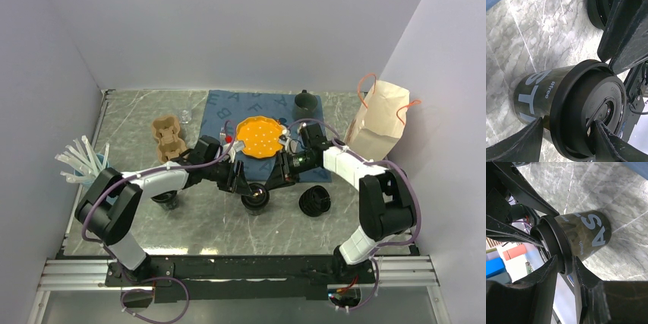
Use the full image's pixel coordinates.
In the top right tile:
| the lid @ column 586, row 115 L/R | right |
